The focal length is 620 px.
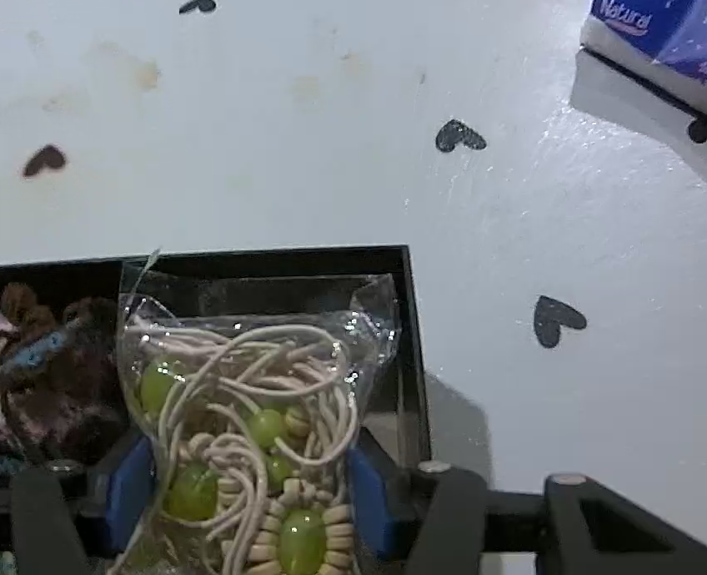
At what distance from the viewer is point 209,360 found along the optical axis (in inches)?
5.39

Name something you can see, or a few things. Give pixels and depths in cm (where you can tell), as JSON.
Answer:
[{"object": "shallow box", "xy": [411, 343]}, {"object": "pale grey tabletop", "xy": [323, 143], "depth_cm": 32.0}, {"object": "tissue pack", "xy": [674, 34], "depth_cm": 30.9}, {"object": "clear plastic bag", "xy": [253, 451]}]

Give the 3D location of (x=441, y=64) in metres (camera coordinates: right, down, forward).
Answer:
(0.056, -0.133, 0.357)

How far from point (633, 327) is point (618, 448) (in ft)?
0.187

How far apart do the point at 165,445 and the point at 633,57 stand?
13.51 inches

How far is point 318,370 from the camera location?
0.454 ft

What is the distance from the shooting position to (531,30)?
0.379 meters

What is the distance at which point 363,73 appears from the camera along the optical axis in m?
0.353

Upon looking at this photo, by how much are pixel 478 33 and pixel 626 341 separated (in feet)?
0.745

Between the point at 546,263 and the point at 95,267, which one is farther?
the point at 546,263

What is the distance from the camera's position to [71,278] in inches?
7.80

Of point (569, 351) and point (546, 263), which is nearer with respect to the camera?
point (569, 351)

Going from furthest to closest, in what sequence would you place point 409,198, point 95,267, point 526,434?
1. point 409,198
2. point 526,434
3. point 95,267

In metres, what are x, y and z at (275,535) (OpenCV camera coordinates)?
(-0.015, 0.051, 0.121)

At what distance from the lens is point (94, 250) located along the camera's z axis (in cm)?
28.5

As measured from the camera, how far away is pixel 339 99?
13.37 inches

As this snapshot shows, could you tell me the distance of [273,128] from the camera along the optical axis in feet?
1.076

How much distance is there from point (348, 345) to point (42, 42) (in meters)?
0.396
